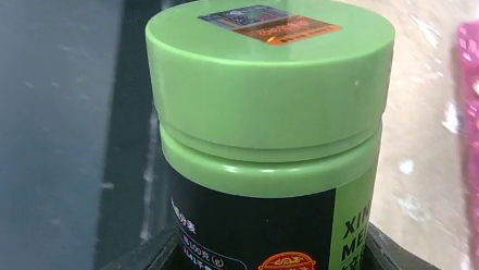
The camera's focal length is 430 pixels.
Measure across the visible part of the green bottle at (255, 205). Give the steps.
Real span ≈ 4.4 cm
Opposite edges: (172, 205), (369, 205)
Span in the image = 369 − 172 = 197 px
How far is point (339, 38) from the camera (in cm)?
7.6
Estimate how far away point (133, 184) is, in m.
0.371
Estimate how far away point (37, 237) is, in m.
0.396
